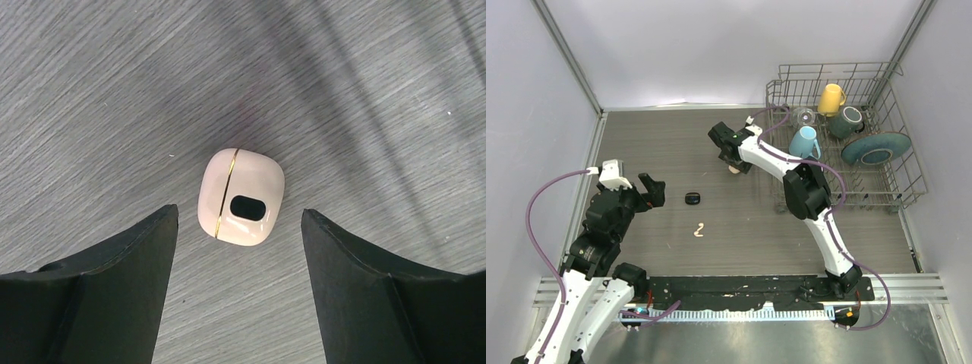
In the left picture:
Looking down the gripper's axis, the fingertips are behind the closed cream-white charging case @ x=240, y=196 by 0.011 metres.
